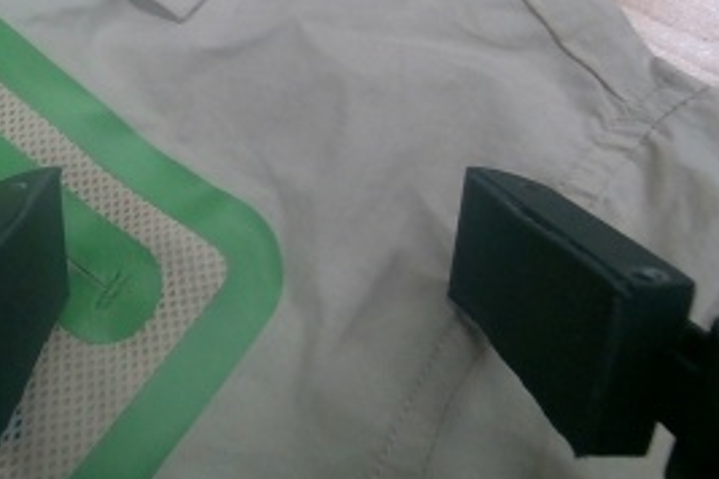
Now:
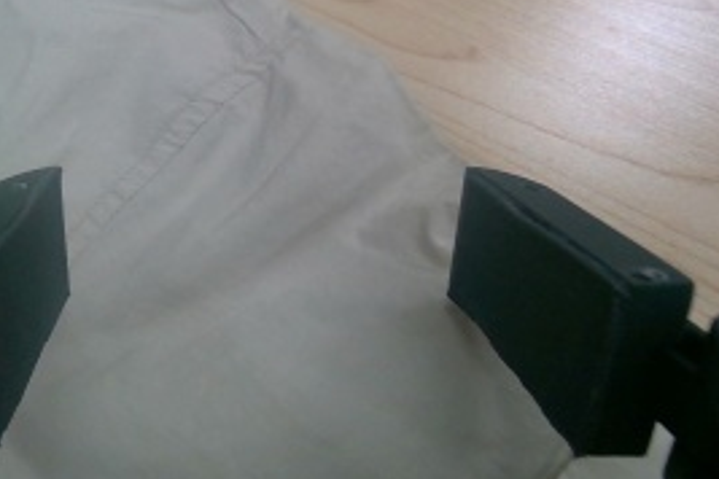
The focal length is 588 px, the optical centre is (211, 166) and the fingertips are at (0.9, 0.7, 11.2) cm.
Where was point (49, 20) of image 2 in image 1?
[339, 56]
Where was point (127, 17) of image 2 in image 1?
[436, 56]
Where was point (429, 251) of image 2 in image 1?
out of view
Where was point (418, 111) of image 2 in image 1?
out of view
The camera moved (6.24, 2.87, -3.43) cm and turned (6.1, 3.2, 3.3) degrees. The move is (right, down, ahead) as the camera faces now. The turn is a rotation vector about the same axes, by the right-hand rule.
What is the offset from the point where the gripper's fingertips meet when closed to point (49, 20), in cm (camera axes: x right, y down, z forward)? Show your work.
Match in image 1: (339, 56)
Lens distortion: small
Without the rotation = (339, 56) rotated by (-6.1, -3.2, -3.3) degrees = (299, 114)
Shift in x = 299 − 49 = 250 px
Pixels from centre = 299 − 211 = 88 px
Depth = (focal length × move right − pixels from centre × move ahead) / shift = (588 × 6.24 − 88 × (-3.43)) / 250 = (3669.12 − (-301.84)) / 250 = 3970.96 / 250 = 15.9 cm
Right of the camera = (x − centre x) × depth / focal length = (49 − 211) × 15.9 / 588 = -4.4 cm
Down from the camera = (y − centre y) × depth / focal length = (20 − 166) × 15.9 / 588 = -3.9 cm
From the fingertips = (right, down, depth) − fingertips = (-4.4, -3.9, 15.9) − (0.9, 0.7, 11.2) = (-5.3, -4.6, 4.7) cm
Is that point where the fingertips would close? no
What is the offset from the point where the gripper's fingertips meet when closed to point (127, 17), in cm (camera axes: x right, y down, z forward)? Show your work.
Match in image 1: (436, 56)
Lens distortion: small
Without the rotation = (436, 56) rotated by (-6.1, -3.2, -3.3) degrees = (391, 110)
Shift in x = 391 − 127 = 264 px
Pixels from centre = 391 − 211 = 180 px
Depth = (focal length × move right − pixels from centre × move ahead) / shift = (588 × 6.24 − 180 × (-3.43)) / 264 = (3669.12 − (-617.4)) / 264 = 4286.52 / 264 = 16.2 cm
Right of the camera = (x − centre x) × depth / focal length = (127 − 211) × 16.2 / 588 = -2.3 cm
Down from the camera = (y − centre y) × depth / focal length = (17 − 166) × 16.2 / 588 = -4.1 cm
From the fingertips = (right, down, depth) − fingertips = (-2.3, -4.1, 16.2) − (0.9, 0.7, 11.2) = (-3.2, -4.8, 5.0) cm
Is that point where the fingertips would close? no
